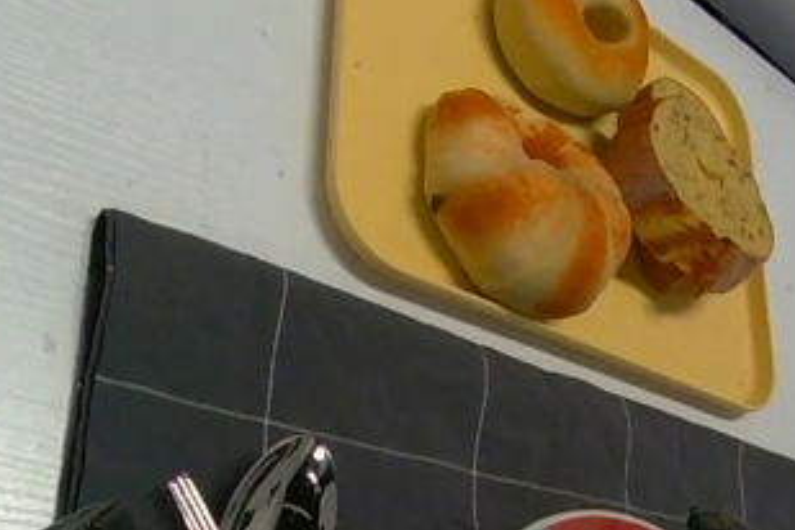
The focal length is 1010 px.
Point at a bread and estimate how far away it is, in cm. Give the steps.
Location: (531, 219)
Edge pixels: (426, 157), (619, 264)
Size in pixels = √((619 − 426)² + (264 − 157)²) = 221 px
True size ≈ 9.4 cm
Distance = focal length × true size ÷ size in pixels = 1010 × 9.4 ÷ 221 = 43.0 cm
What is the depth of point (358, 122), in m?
0.417
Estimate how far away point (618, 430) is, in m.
0.480
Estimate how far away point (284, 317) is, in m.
0.364
